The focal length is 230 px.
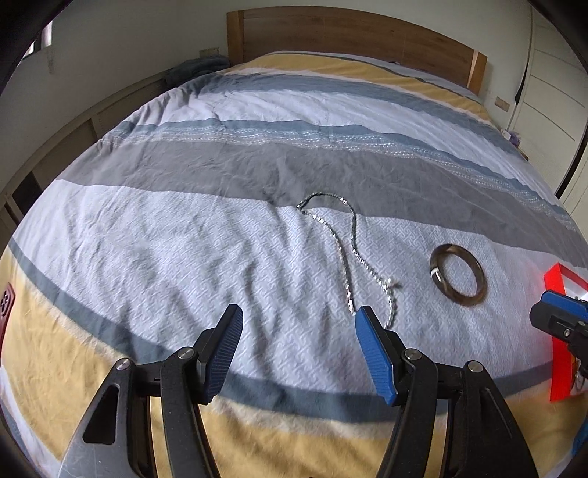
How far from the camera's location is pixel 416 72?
0.883 metres

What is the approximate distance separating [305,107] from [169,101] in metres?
0.480

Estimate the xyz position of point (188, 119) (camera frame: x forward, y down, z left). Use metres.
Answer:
(0.434, -0.316, 0.268)

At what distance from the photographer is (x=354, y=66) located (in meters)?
0.853

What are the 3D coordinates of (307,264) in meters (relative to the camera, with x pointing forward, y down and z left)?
(0.199, 0.012, -0.007)

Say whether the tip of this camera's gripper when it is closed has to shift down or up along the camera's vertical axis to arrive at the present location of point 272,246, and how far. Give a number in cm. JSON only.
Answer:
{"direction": "up", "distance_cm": 3.9}

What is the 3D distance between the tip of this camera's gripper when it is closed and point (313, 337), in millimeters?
43

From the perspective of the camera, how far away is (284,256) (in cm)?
20.6

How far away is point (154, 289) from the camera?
17.5cm

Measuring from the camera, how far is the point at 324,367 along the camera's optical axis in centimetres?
14.7

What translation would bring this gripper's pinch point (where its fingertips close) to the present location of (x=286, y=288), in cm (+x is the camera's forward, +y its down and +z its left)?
(5.5, -0.4, 1.1)

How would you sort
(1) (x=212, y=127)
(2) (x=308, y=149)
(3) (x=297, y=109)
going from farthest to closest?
(3) (x=297, y=109) → (1) (x=212, y=127) → (2) (x=308, y=149)

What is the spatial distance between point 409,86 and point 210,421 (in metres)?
1.352

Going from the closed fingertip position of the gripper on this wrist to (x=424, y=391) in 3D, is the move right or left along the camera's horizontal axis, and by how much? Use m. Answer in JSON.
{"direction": "right", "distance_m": 0.040}

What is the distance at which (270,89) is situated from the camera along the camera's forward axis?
1.998 feet

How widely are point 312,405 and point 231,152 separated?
350mm

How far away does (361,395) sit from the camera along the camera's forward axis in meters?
0.134

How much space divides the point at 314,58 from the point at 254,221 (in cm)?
117.1

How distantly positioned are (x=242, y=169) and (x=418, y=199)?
24.1 cm

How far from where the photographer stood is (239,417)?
0.122m

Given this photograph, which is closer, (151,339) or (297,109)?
(151,339)

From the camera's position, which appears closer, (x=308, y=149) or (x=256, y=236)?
(x=256, y=236)

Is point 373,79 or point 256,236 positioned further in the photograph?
point 373,79

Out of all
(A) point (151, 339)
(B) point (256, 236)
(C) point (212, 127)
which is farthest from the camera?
(C) point (212, 127)

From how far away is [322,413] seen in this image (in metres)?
0.127

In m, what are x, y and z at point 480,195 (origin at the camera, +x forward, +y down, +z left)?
(0.293, -0.096, -0.315)

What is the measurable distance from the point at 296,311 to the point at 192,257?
0.110 m
